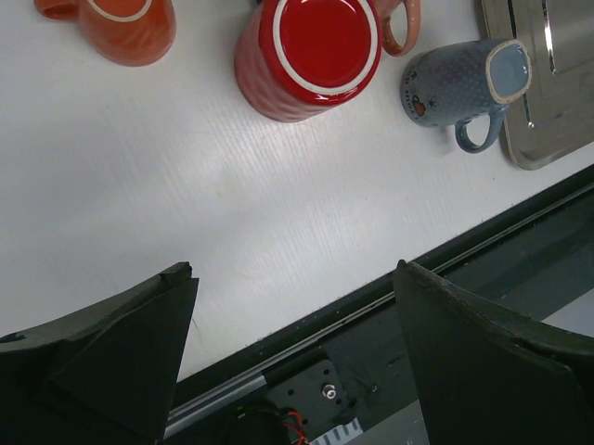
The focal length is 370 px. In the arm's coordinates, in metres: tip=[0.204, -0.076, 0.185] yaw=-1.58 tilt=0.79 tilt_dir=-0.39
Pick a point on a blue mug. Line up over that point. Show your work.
Blue mug: at (458, 82)
Going straight down, the gripper lands at: (228, 217)
Error right in the picture ≈ 0.169 m
Error up in the picture ≈ 0.107 m
Picture right, in the arm's axes = (cos(yaw), sin(yaw)) = (cos(-1.58), sin(-1.58)) = (-0.009, -1.000)
Picture up, in the arm's axes = (-sin(yaw), cos(yaw)) = (1.000, -0.009)
Move = error right × picture right + error up × picture up = 0.169 × (-0.009, -1.000) + 0.107 × (1.000, -0.009) = (0.105, -0.170) m
Goal = tip + move = (0.204, -0.076) + (0.105, -0.170) = (0.309, -0.246) m
Length of the move = √(0.105² + (-0.170)²) = 0.200 m
Lined up before the move (within 0.02 m)? 0.200 ≥ 0.02, so no
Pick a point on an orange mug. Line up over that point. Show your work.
Orange mug: at (131, 31)
Going straight down, the gripper lands at: (228, 217)
Error right in the picture ≈ -0.063 m
Error up in the picture ≈ 0.125 m
Picture right, in the arm's axes = (cos(yaw), sin(yaw)) = (cos(-1.58), sin(-1.58)) = (-0.009, -1.000)
Picture up, in the arm's axes = (-sin(yaw), cos(yaw)) = (1.000, -0.009)
Move = error right × picture right + error up × picture up = -0.063 × (-0.009, -1.000) + 0.125 × (1.000, -0.009) = (0.126, 0.062) m
Goal = tip + move = (0.204, -0.076) + (0.126, 0.062) = (0.330, -0.014) m
Length of the move = √(0.126² + 0.062²) = 0.140 m
Lined up before the move (within 0.02 m)? 0.140 ≥ 0.02, so no
